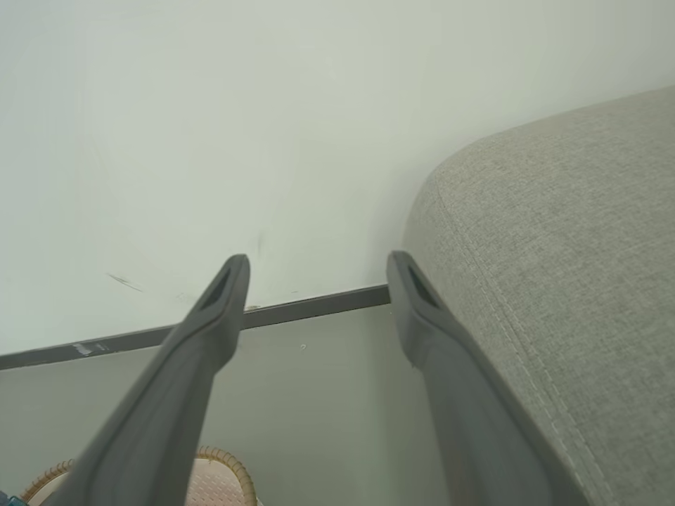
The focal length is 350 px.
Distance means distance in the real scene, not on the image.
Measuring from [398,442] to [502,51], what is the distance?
460 millimetres

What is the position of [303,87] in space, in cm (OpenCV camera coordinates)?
(-3.6, -18.0, 37.6)

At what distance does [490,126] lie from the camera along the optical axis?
41.7 centimetres

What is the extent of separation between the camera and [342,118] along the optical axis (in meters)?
0.400

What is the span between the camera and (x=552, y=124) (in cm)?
28.2

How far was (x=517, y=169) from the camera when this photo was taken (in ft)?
0.805

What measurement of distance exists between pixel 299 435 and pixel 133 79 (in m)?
0.491

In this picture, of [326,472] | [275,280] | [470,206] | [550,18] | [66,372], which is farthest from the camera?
[66,372]

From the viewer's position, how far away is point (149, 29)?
0.327 metres

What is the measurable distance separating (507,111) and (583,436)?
364 millimetres

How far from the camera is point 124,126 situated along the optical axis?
38.8 centimetres

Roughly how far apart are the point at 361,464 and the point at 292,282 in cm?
27.4

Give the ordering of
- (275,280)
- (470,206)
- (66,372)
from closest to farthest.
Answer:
(470,206), (275,280), (66,372)

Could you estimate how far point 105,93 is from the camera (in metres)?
0.363

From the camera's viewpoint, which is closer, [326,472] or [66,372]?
[326,472]

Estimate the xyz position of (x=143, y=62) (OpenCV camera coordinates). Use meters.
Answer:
(-0.204, -0.202, 0.346)

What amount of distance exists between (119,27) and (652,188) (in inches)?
17.47

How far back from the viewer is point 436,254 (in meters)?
0.261

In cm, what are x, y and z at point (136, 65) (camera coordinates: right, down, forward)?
(-21.3, -20.0, 34.7)

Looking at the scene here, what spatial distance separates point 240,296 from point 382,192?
39.7 centimetres

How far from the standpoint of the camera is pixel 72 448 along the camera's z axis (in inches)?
20.89

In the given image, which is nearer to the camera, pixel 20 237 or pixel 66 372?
pixel 20 237

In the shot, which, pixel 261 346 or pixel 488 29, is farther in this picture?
pixel 261 346
